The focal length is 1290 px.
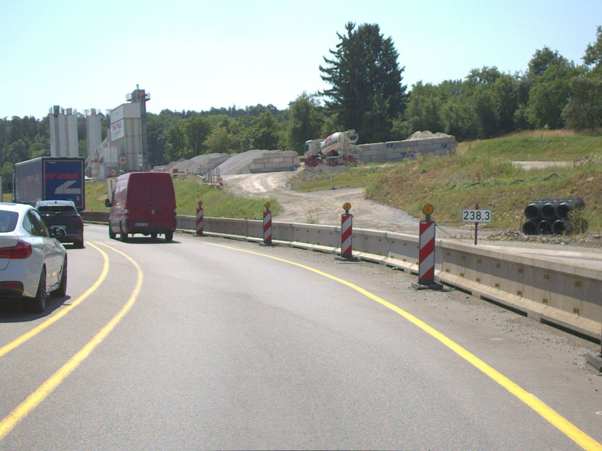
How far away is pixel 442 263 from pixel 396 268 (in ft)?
18.1

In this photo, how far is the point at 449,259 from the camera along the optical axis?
24.7 metres

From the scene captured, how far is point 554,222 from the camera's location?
198ft

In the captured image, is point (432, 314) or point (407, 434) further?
point (432, 314)

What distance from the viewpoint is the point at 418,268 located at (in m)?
27.2

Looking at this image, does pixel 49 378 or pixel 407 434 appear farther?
pixel 49 378

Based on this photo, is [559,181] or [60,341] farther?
[559,181]

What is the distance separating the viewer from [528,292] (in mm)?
17736

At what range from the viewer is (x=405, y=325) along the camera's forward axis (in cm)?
1577

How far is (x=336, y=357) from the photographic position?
40.9 feet

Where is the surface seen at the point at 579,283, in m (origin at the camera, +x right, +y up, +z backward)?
(3.29, -0.69, -15.22)

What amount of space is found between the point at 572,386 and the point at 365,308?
7792mm

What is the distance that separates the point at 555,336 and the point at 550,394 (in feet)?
14.2

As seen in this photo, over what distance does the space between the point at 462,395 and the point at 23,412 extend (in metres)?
3.41

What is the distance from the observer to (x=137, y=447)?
7.86 meters

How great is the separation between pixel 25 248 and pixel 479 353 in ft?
20.2

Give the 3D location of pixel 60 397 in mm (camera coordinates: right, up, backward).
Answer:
(-1851, -1315, -9927)

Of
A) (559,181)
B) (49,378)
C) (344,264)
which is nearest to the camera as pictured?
(49,378)

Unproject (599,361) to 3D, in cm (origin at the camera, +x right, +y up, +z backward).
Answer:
(277, -125, -1195)

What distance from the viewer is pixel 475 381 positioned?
1083cm

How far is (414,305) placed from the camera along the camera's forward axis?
60.9 feet

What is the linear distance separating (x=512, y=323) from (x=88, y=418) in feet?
27.2

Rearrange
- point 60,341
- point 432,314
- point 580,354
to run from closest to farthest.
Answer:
point 580,354 < point 60,341 < point 432,314
